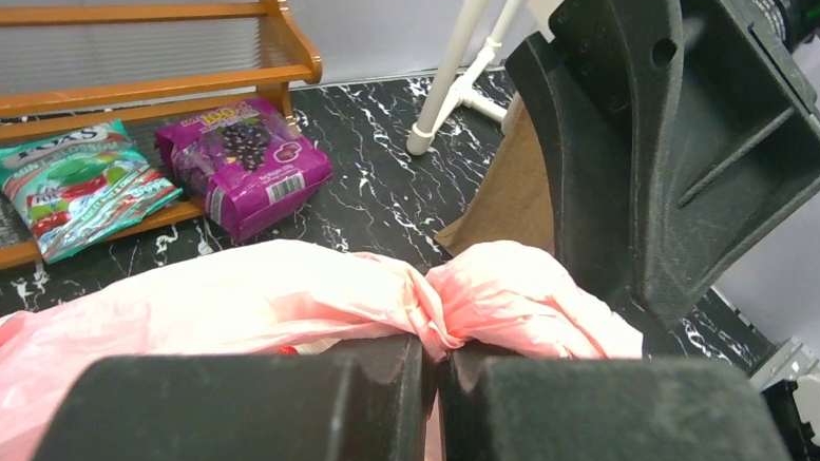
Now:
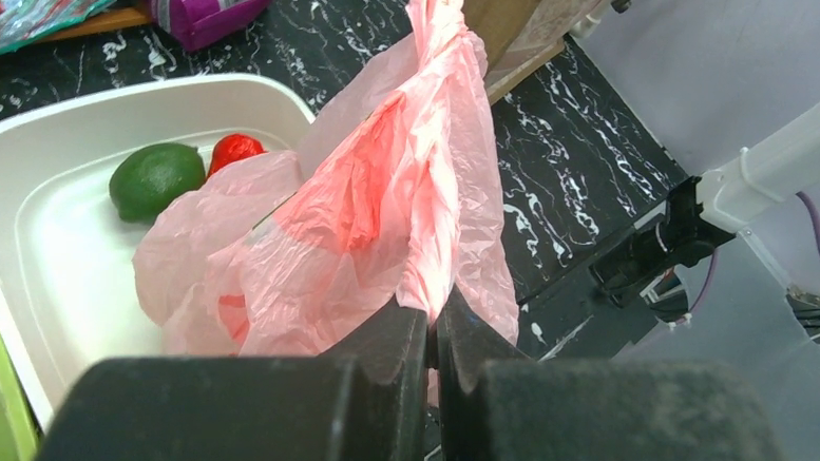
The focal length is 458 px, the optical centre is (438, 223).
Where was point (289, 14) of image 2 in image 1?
[338, 192]
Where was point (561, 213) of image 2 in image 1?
hidden
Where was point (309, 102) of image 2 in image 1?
hidden
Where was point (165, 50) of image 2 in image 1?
[214, 238]
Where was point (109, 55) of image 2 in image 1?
[160, 248]
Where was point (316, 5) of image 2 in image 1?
[364, 182]
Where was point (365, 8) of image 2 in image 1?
[413, 181]
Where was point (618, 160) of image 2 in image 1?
[689, 332]
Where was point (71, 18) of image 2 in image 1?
[129, 220]
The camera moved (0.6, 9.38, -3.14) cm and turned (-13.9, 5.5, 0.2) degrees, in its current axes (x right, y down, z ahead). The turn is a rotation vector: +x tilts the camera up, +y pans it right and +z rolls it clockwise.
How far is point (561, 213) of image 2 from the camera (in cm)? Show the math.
Same point in image 1: hidden, so can't triangulate
Estimated depth ≈ 64.8 cm
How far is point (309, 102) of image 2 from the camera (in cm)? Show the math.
Same point in image 1: hidden, so can't triangulate
Estimated depth ≈ 56.1 cm
